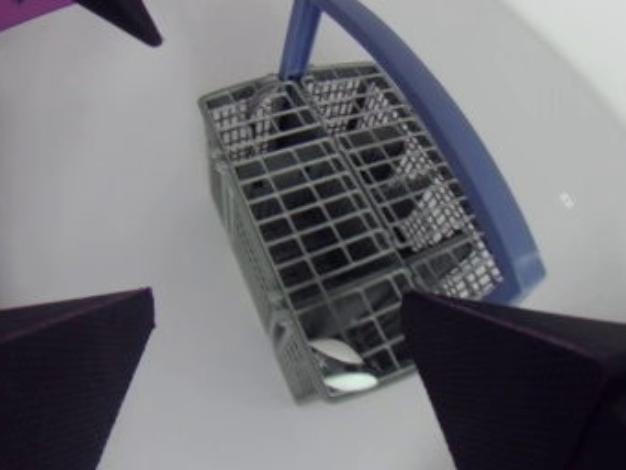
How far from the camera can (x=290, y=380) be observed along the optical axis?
29.7 cm

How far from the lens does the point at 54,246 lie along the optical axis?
12.85 inches

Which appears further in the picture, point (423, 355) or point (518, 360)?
point (423, 355)

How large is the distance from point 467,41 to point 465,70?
0.267 ft

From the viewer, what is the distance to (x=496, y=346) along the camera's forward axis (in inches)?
2.75

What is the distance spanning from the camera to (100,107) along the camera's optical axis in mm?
403

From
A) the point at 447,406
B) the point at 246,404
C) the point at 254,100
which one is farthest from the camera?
the point at 246,404

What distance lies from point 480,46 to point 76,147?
1.899 ft

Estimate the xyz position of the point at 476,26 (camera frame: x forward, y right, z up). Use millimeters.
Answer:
(593, 278, 336)

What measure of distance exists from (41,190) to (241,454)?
0.306 metres

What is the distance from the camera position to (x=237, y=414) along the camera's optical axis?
29.5 cm

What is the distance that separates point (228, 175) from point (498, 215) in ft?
0.532

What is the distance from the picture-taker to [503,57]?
0.563 m

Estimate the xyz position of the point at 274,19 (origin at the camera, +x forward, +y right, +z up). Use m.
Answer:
(0.515, -0.050, 0.294)

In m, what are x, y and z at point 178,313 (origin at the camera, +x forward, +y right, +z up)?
(0.323, -0.107, -0.065)

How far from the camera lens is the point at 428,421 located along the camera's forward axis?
1.028 ft

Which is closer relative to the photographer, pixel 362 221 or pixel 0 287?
pixel 362 221

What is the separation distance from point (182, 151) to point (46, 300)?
0.195 m

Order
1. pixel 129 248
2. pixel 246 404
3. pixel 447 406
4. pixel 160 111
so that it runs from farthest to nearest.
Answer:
pixel 160 111 → pixel 129 248 → pixel 246 404 → pixel 447 406

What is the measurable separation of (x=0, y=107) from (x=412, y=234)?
47.9 cm

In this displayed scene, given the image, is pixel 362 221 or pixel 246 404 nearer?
pixel 362 221

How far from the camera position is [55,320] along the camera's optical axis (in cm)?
6.1

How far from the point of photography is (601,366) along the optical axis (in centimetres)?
4.5
